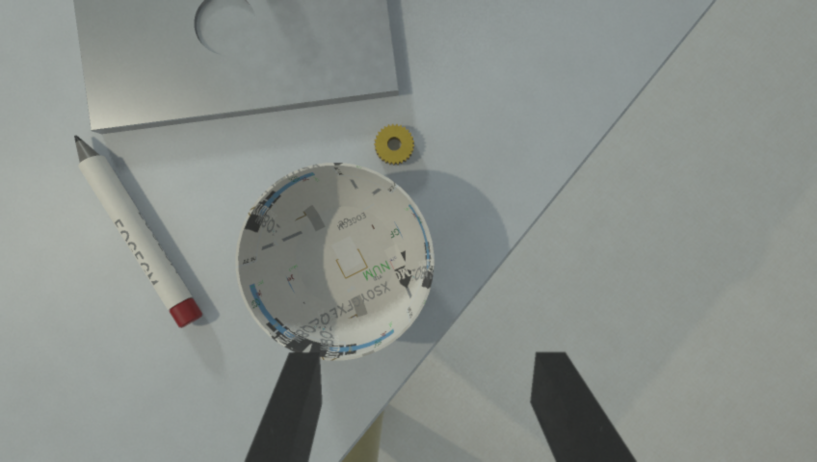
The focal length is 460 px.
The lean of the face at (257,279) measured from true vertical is 18°.
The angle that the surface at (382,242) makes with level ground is 0°.
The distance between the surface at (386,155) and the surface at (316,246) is 6.8 cm.
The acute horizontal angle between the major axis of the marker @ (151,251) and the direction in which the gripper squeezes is 58°.
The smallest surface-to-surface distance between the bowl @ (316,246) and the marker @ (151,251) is 5.0 cm.
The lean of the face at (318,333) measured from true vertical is 27°.
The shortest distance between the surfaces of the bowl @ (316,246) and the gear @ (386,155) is 2.3 cm.
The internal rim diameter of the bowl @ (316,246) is 9.6 cm.
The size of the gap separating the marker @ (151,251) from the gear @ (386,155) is 13.8 cm.
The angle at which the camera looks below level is 89°.
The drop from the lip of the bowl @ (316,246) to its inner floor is 4.1 cm.
